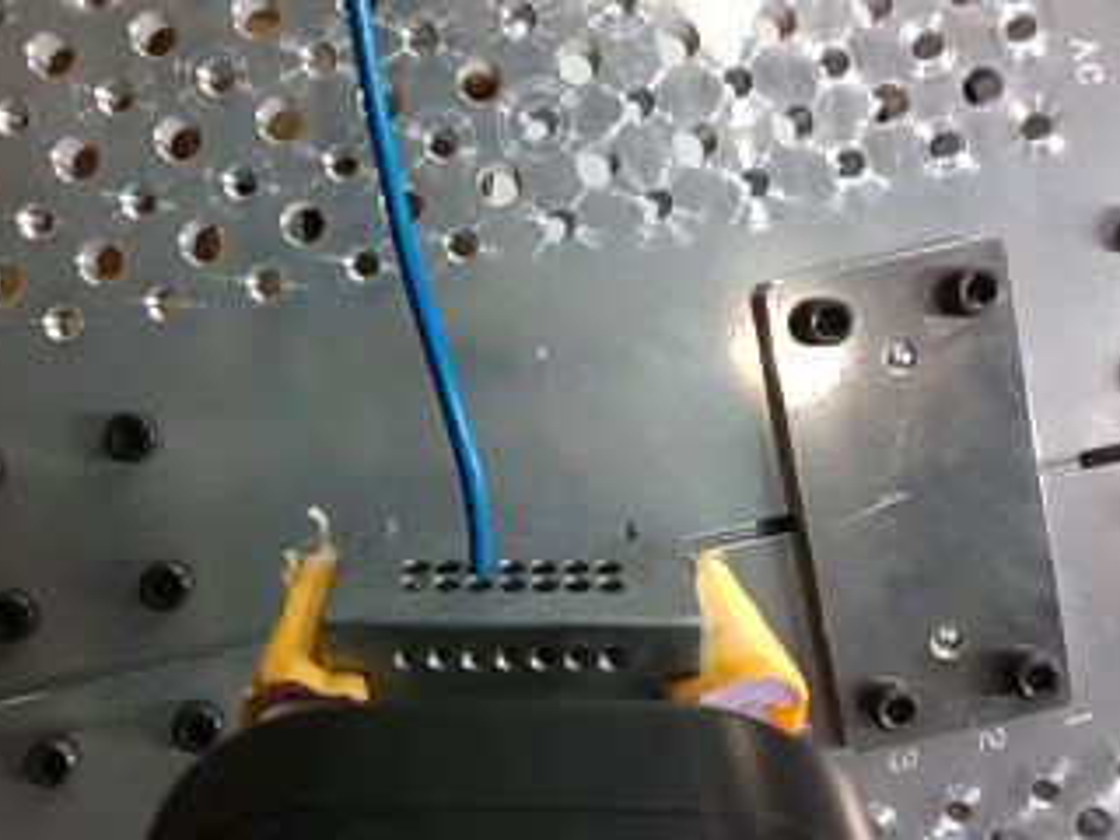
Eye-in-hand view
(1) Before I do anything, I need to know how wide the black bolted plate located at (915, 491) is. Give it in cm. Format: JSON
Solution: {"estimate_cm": 5.1}
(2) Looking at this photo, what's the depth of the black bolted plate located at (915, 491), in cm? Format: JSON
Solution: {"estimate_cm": 21.9}
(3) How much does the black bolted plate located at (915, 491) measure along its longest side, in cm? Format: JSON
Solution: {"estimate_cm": 10.1}
